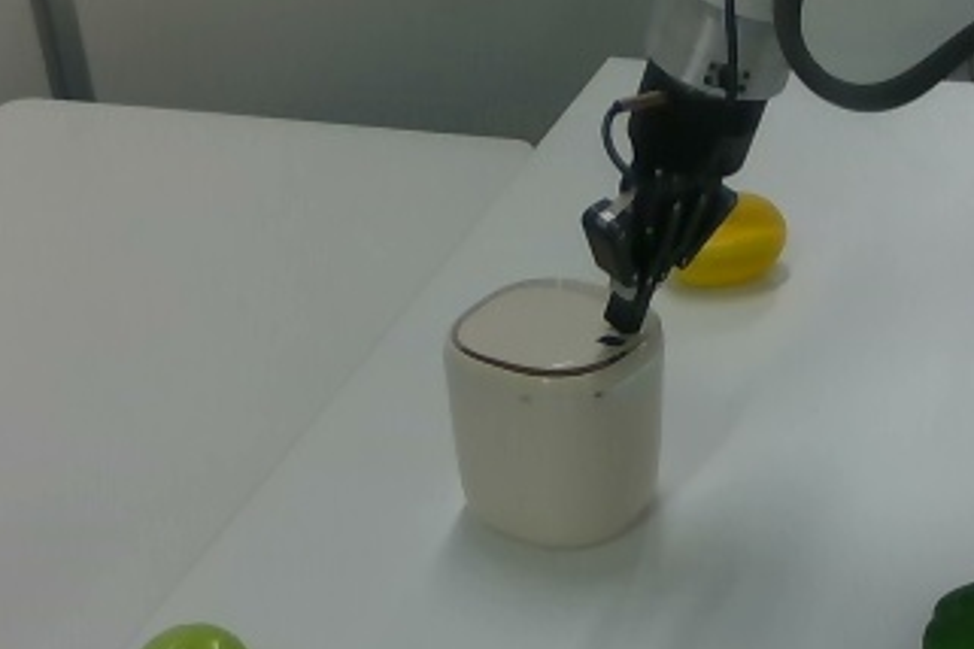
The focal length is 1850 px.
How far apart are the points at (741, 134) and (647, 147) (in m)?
0.055
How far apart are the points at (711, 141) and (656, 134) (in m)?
0.032
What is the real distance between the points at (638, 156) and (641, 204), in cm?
2.8
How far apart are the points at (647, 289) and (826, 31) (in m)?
0.285
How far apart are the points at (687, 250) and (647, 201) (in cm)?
7.8
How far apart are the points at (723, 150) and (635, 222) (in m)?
0.074
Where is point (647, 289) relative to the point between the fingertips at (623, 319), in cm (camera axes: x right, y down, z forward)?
1.4, -1.7, -2.0
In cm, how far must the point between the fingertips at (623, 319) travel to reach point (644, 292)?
3.2
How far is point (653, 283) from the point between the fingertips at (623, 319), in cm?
3.6
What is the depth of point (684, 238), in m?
1.146
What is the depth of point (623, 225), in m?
1.094
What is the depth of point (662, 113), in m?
1.069
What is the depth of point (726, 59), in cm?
103.0
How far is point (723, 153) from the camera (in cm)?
107.8
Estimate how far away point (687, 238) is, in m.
1.148
